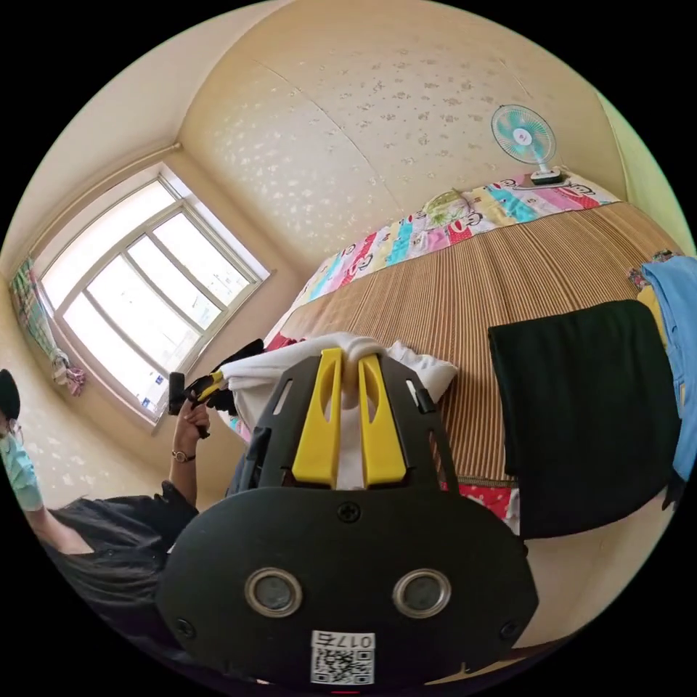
Operator: What's the distance between the surface at (183, 273) and the surface at (238, 237)?
Robot: 0.72 m.
Operator: What's the distance between the surface at (531, 349) and the surface at (300, 279)?
Robot: 2.45 m.
Operator: What's the distance between the surface at (247, 231) and the surface at (524, 359)?
Robot: 2.63 m.
Operator: camera-to-surface at (247, 231) minus camera-to-surface at (183, 273)?
Robot: 0.32 m.
Operator: Who's farther from the camera here, the surface at (524, 359) or the surface at (300, 279)?
Robot: The surface at (300, 279).
Operator: Range to the surface at (248, 327)?
Robot: 1.95 m.
Operator: State how much farther from the camera the surface at (238, 237) is than the surface at (531, 349).
Robot: 1.56 m.
